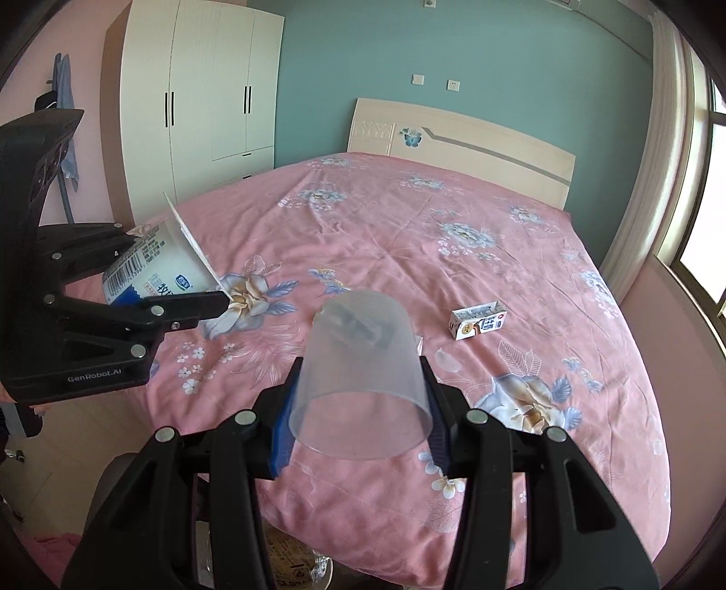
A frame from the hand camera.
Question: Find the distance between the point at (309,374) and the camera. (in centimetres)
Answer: ~9 centimetres.

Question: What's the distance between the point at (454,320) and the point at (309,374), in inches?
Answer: ~18 inches.

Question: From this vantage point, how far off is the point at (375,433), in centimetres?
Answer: ~10 centimetres.

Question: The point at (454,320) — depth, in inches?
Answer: ~20 inches.

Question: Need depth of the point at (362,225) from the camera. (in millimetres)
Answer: ~887 millimetres.

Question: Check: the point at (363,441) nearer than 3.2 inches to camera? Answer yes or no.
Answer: No.

